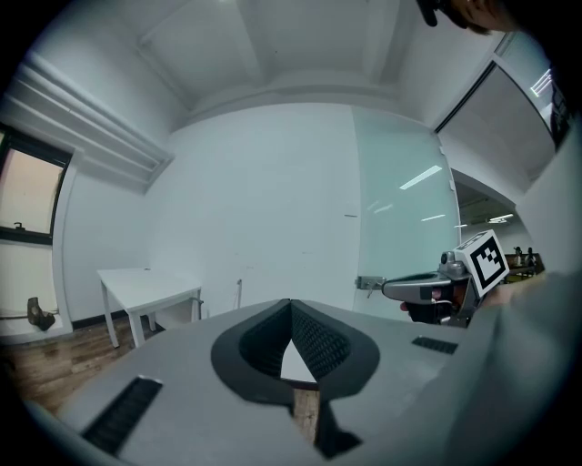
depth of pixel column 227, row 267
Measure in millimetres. 969 millimetres
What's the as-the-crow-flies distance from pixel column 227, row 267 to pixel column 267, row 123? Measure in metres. 1.326 metres
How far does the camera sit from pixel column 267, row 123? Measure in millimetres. 1090 millimetres
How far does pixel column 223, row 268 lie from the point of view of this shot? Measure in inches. 38.3 inches
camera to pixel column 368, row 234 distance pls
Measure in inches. 33.6 inches
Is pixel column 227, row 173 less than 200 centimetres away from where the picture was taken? yes
